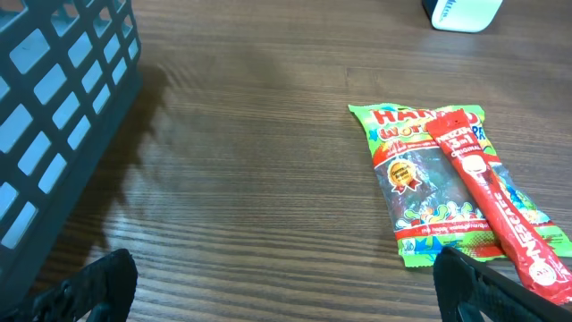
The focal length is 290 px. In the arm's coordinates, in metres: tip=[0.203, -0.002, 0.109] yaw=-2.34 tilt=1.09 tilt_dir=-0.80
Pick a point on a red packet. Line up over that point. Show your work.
Red packet: at (545, 275)
Spot straight below the gripper: (273, 319)
Gap right in the picture ≈ 0.181 m
Gap up in the picture ≈ 0.023 m
Picture right, in the arm's axes = (cos(yaw), sin(yaw)) = (cos(-2.34), sin(-2.34)) = (-0.696, -0.718)
Picture up, in the arm's axes = (-sin(yaw), cos(yaw)) = (0.718, -0.696)
Move = gap right × picture right + gap up × picture up = 0.181 × (-0.696, -0.718) + 0.023 × (0.718, -0.696) = (-0.109, -0.146) m
New position = tip + move = (0.203, -0.002) + (-0.109, -0.146) = (0.094, -0.148) m
Distance to move = √((-0.109)² + (-0.146)²) = 0.182 m
Lined up to begin with (within 0.02 m)? 0.182 ≥ 0.02, so no
